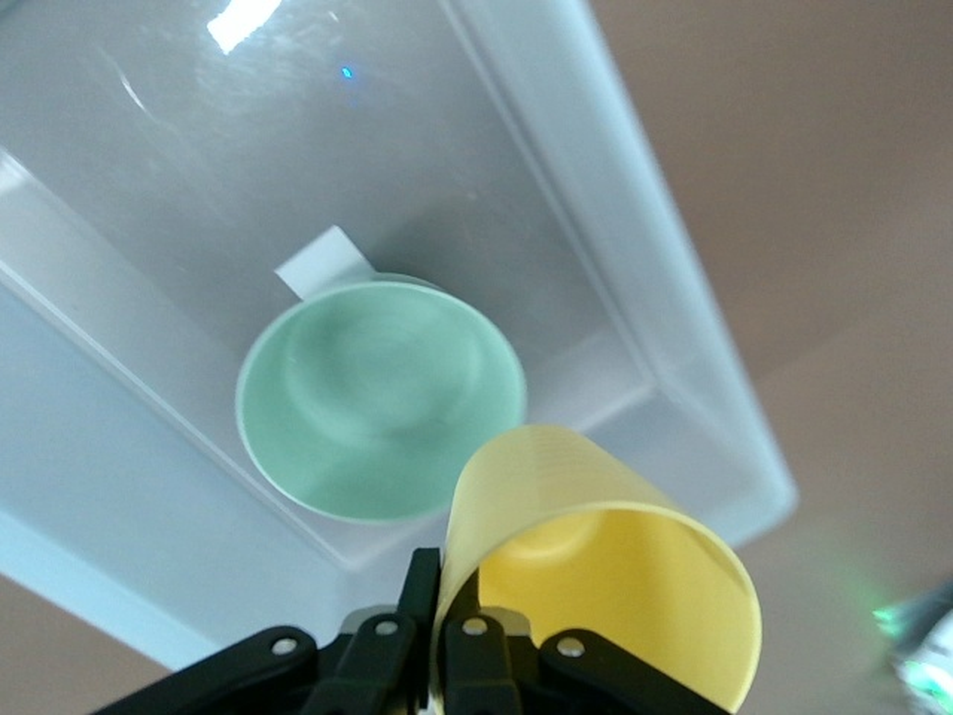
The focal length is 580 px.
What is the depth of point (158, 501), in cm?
25.9
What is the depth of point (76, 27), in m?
0.203
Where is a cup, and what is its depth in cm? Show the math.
Location: (378, 383)
Edges: (289, 495), (459, 301)
Apparent size = √((459 - 289)² + (495 - 301)²) = 258 px
True size ≈ 12.4 cm
Distance from the camera = focal length · true size / apparent size = 580 · 12.4 / 258 = 27.9 cm
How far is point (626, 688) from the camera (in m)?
0.097
